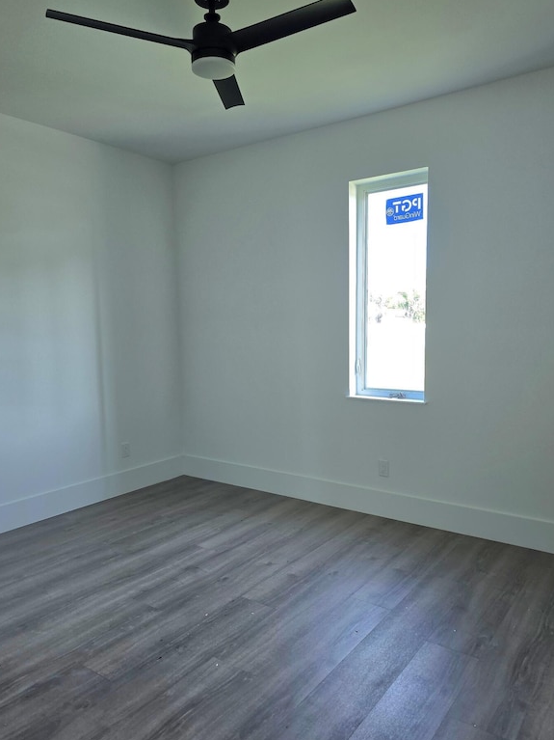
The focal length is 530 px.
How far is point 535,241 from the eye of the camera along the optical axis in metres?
3.00

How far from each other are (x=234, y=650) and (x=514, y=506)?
1897 millimetres

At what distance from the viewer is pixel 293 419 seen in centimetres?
410

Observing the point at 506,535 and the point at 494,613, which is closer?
the point at 494,613

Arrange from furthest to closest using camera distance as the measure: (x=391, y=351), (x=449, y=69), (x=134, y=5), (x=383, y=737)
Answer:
1. (x=391, y=351)
2. (x=449, y=69)
3. (x=134, y=5)
4. (x=383, y=737)

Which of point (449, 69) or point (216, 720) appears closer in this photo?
point (216, 720)

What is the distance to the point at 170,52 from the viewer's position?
8.50 feet

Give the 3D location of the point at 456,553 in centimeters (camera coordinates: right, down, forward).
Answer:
(104, 107, 306)

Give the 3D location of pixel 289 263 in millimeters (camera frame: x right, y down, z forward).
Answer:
(96, -809, 4015)

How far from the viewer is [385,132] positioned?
3.47 m

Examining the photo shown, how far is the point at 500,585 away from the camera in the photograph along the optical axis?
2684mm

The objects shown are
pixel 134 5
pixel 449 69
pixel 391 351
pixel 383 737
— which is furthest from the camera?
pixel 391 351

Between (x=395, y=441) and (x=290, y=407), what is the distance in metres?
0.89

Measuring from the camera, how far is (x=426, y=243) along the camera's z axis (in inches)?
134

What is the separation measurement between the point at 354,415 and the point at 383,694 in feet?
6.70

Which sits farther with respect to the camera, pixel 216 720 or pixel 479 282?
pixel 479 282

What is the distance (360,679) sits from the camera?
2.02m

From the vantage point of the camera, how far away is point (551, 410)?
3.01 m

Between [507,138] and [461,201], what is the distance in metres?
0.41

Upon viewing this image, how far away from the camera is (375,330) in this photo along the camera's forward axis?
12.5 ft

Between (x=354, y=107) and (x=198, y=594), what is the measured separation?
3.04m

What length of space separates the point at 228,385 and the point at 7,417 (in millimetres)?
1698

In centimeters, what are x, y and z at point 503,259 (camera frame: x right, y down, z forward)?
(134, -66, 310)
